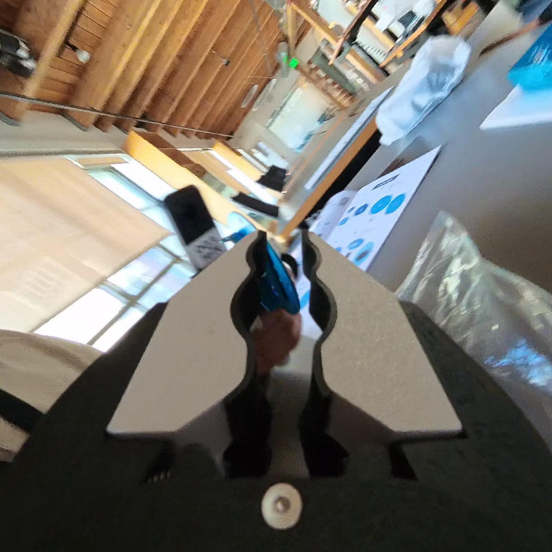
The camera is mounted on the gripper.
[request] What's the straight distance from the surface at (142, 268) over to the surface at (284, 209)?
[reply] Approx. 251cm
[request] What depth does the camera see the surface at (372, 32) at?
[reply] Approx. 373cm
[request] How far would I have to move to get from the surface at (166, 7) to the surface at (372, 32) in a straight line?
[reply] Approx. 269cm
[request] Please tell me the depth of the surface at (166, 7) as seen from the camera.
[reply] Approx. 442cm
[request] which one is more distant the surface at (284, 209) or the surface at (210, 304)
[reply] The surface at (284, 209)
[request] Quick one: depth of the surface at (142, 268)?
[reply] Approx. 363cm
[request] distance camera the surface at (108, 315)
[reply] Approx. 282cm
